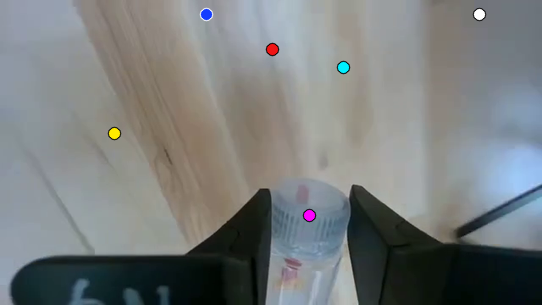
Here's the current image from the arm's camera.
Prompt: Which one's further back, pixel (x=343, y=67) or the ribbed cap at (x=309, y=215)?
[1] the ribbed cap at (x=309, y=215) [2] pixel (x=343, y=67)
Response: 2

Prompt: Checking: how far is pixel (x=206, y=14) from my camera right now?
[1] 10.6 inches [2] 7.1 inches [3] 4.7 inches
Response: 3

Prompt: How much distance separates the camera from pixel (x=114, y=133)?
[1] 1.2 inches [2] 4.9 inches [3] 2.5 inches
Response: 2

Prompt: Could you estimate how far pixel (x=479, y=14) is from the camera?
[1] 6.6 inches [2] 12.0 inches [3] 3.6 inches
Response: 1

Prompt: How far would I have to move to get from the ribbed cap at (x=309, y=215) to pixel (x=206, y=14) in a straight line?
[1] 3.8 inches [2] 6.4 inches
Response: 1

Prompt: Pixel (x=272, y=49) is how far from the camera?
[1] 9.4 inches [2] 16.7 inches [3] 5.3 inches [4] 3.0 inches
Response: 3

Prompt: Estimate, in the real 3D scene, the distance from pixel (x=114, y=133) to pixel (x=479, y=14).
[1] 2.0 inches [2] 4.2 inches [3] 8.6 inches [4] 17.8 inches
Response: 3

